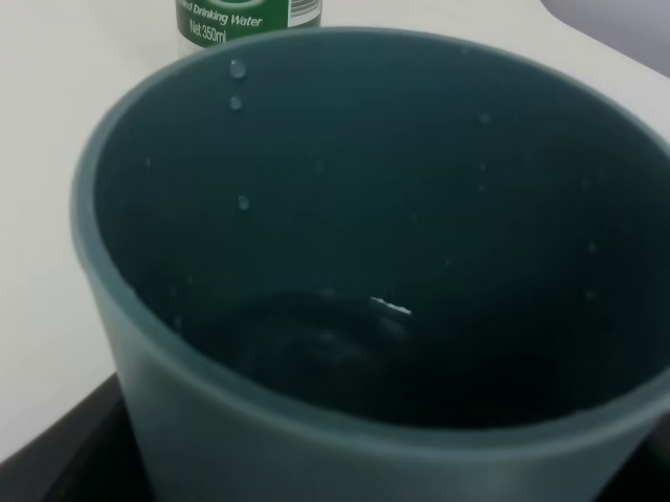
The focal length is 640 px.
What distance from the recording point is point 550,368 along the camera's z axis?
4.52 inches

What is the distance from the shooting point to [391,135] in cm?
11.2

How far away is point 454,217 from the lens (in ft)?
0.390

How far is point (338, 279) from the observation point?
0.139 m

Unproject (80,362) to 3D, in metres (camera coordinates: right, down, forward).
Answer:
(-0.069, 0.030, 0.172)

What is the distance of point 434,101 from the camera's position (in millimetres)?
106

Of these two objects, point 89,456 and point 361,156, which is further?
point 361,156

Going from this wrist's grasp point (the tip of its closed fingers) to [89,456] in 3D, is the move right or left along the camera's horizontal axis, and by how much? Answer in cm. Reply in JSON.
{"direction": "left", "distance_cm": 3.4}

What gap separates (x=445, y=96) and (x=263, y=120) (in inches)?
1.18

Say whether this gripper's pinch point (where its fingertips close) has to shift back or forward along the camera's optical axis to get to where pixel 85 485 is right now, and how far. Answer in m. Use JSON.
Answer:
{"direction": "back", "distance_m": 0.041}

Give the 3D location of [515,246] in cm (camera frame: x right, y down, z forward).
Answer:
(3.1, -0.1, 11.2)

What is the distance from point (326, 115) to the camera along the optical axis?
0.108 meters

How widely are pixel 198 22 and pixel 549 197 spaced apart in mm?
189

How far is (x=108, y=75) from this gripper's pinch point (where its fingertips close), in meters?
0.226

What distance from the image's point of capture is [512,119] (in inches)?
4.02

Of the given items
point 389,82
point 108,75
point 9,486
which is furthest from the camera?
point 108,75

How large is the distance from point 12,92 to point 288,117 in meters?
0.209

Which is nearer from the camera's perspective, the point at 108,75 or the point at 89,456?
the point at 89,456

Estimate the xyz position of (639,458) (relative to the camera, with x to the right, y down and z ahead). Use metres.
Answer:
(0.040, 0.028, 0.086)

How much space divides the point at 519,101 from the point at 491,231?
0.025 meters

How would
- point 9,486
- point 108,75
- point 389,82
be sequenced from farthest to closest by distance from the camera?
point 108,75
point 389,82
point 9,486

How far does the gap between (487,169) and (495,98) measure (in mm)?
13

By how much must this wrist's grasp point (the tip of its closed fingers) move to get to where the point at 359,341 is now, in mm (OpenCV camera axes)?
(3, -9, 25)

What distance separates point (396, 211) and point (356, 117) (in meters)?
0.023

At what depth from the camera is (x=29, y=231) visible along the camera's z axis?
0.208 metres

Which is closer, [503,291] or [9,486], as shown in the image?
[9,486]

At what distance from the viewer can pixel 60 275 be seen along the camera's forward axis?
19.4 centimetres
